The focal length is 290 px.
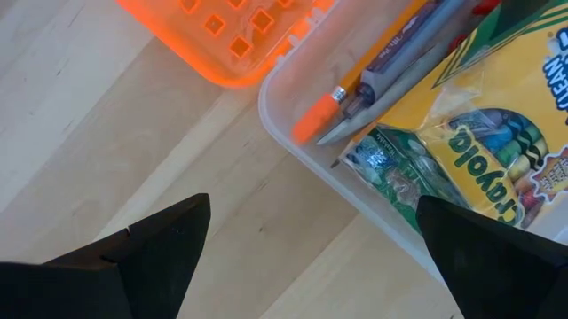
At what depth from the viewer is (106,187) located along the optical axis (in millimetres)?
153

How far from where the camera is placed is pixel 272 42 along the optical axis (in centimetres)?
14.4

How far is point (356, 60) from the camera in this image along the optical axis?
14.3 cm

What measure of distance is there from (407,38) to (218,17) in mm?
93

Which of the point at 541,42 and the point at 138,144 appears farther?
the point at 138,144

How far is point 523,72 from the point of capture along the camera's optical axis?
9.5 centimetres

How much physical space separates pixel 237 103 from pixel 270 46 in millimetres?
33

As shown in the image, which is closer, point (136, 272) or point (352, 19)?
point (136, 272)

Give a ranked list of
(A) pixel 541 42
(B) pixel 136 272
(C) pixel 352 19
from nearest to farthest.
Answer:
(B) pixel 136 272
(A) pixel 541 42
(C) pixel 352 19

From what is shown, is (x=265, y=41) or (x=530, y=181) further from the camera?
(x=265, y=41)

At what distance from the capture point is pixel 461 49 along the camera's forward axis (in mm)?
107

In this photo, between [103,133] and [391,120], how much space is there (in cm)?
14.4

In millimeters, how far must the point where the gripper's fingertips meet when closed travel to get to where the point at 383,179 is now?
36

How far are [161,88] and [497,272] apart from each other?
0.16m

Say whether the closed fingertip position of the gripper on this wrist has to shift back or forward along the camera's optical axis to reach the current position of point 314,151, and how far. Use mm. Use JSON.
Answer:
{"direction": "forward", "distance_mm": 36}

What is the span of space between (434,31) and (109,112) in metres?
0.17

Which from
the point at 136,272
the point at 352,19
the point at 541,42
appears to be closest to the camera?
the point at 136,272

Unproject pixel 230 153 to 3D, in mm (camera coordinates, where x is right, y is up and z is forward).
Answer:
(-29, 4, 150)

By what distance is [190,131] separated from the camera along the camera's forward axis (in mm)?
150

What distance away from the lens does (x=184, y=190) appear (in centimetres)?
15.1

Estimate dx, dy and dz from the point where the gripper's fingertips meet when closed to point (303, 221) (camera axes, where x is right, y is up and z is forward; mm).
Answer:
(-1, -11, 40)

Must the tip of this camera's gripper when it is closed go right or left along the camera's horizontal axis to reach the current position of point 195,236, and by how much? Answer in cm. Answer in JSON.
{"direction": "left", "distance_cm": 4.1}

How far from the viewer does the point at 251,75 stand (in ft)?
0.47

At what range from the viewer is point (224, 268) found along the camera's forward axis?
0.497ft

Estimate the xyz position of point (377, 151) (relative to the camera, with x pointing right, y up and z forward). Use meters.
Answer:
(0.037, 0.005, 0.116)

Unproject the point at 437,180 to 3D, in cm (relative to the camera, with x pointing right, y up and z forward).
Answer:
(5.7, -0.7, 10.8)
